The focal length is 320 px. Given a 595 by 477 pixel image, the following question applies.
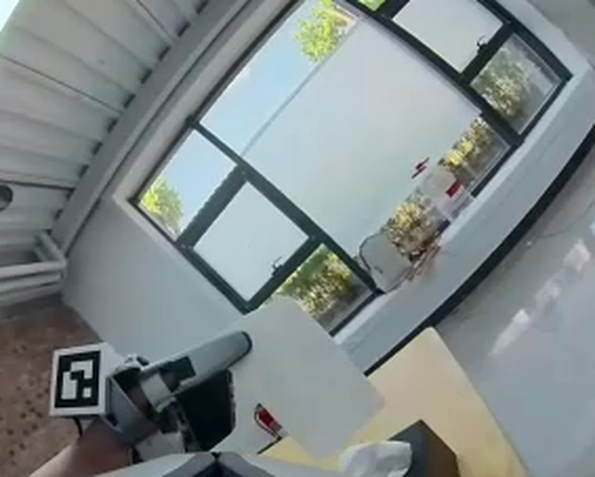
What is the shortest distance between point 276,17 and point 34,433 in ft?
11.964

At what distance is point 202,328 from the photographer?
2.405 metres

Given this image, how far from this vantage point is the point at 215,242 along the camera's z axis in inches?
104.10

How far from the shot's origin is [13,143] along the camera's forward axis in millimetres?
1512

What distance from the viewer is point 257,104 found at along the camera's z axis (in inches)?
103.42

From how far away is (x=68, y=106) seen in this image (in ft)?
5.718

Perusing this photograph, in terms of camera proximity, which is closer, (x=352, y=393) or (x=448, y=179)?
(x=352, y=393)

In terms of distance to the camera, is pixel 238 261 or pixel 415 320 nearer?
pixel 415 320

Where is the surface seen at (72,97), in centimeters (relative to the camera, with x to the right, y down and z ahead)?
(-142.7, -100.8, 173.3)

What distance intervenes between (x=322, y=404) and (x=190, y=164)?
8.806 feet

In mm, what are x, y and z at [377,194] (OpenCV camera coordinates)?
(623, -346, 2550)

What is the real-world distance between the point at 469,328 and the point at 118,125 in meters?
2.922

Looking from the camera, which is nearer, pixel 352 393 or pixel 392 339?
pixel 352 393

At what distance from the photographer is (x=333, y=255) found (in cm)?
256.9

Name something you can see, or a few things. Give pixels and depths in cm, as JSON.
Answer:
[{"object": "box", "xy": [444, 473], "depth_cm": 27.2}]

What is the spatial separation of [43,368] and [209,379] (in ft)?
7.848

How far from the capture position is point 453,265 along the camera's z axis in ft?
7.218

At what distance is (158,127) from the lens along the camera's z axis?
234.2 centimetres
